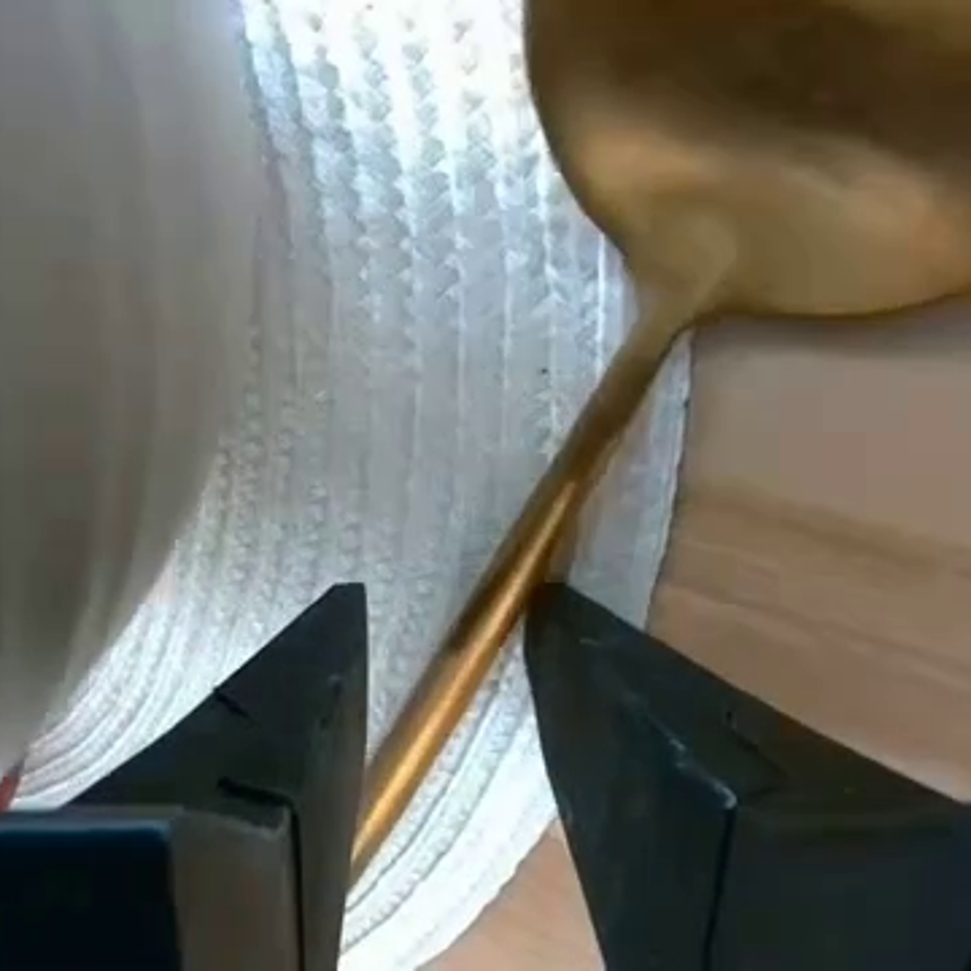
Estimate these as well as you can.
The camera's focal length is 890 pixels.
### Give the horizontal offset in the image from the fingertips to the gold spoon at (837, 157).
3.3 cm right

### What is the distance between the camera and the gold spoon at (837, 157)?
8.5 cm

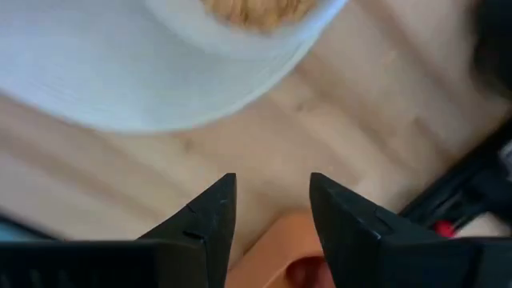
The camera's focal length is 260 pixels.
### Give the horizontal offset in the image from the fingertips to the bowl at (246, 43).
1.8 cm left

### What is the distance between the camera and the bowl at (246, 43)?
18.2 cm

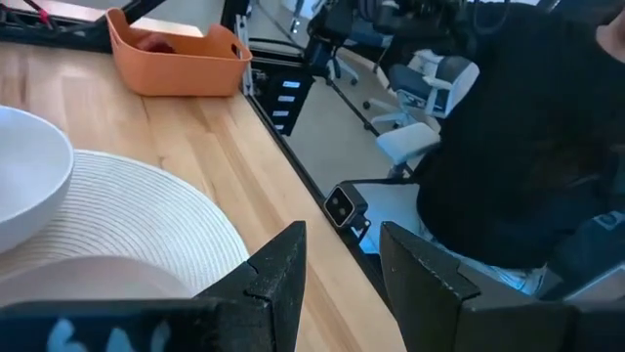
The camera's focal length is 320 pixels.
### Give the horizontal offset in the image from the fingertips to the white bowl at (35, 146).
27.1 cm left

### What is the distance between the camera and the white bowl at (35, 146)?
29.1 cm

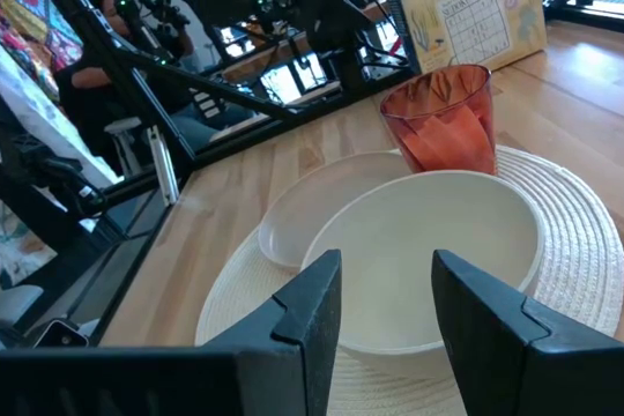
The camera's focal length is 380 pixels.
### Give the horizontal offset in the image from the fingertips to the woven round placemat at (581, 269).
14.1 cm right

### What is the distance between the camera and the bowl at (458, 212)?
27.8 cm

